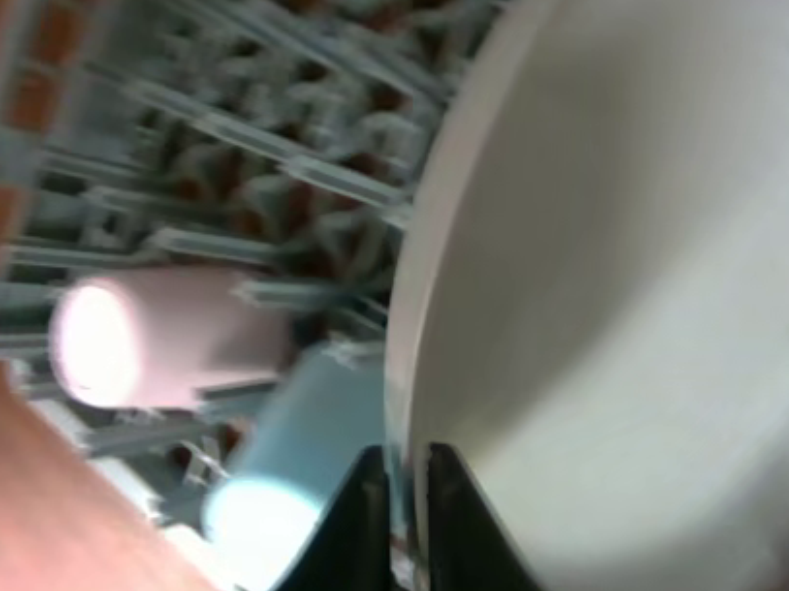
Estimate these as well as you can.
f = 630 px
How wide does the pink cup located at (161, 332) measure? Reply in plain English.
Probably around 2.4 inches.
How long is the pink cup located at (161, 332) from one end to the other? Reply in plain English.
It comes to about 4.1 inches.
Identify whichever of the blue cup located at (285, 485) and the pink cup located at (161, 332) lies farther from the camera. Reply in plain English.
The pink cup, by depth.
